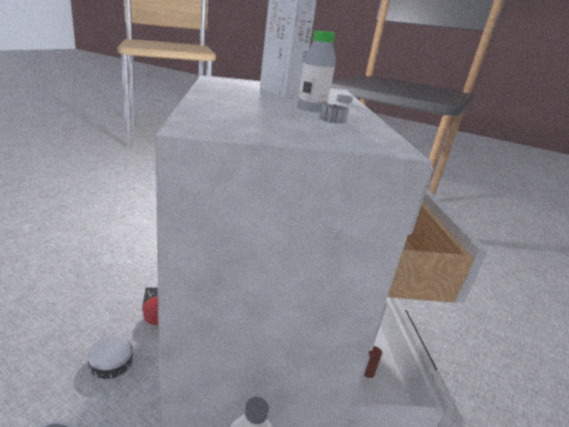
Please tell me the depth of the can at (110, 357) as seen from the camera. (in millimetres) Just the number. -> 725
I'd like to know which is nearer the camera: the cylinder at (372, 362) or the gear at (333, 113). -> gear
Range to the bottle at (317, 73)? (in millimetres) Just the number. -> 579
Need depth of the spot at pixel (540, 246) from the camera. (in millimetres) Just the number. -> 1495
